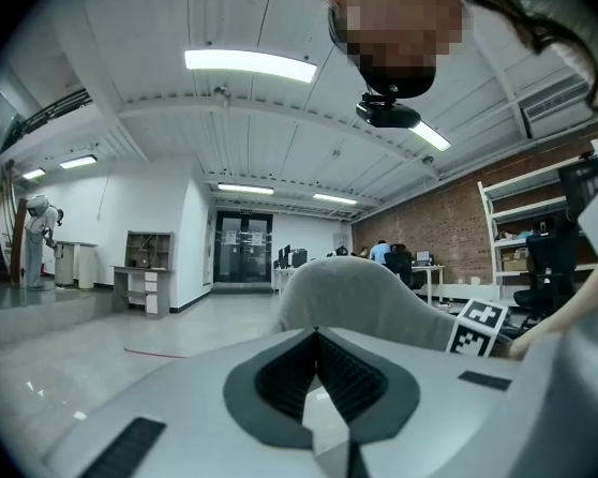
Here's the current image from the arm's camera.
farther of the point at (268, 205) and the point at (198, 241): the point at (268, 205)
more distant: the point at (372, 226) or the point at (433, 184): the point at (372, 226)
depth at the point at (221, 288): 4.33 m
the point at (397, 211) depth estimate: 4.10 m
